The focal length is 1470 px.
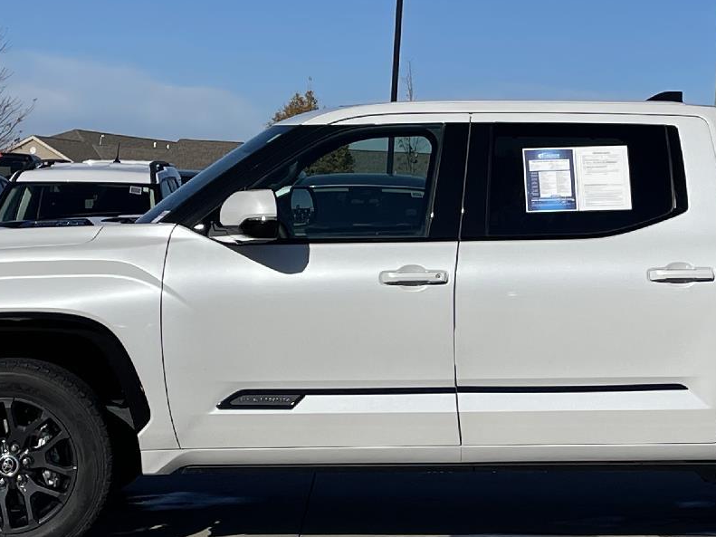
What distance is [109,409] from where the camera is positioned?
6.66 m

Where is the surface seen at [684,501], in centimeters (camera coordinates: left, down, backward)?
(-175, 125, -775)

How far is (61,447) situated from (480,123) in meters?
2.28

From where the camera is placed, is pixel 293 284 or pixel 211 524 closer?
pixel 293 284

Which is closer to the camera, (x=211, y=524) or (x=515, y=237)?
(x=515, y=237)

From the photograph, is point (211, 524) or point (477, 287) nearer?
point (477, 287)

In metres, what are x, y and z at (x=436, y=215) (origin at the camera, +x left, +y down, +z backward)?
(-0.33, -0.23, -6.23)

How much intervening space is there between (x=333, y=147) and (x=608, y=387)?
1570mm

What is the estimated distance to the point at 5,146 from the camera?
54.7 meters

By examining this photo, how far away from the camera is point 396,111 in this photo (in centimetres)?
643

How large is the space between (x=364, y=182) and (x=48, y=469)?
1816mm

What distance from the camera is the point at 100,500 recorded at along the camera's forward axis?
249 inches

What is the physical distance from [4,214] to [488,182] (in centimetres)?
869

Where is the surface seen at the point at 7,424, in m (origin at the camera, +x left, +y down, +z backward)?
(1.47, 0.66, -6.37)

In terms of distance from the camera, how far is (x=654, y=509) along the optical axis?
753 cm

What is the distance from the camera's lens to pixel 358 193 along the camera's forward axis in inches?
250

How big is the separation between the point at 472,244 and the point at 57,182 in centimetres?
870

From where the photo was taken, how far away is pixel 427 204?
6266 mm

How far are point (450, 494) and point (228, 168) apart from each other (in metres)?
2.48

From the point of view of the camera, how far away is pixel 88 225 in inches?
259

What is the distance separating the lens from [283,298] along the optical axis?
6134 mm
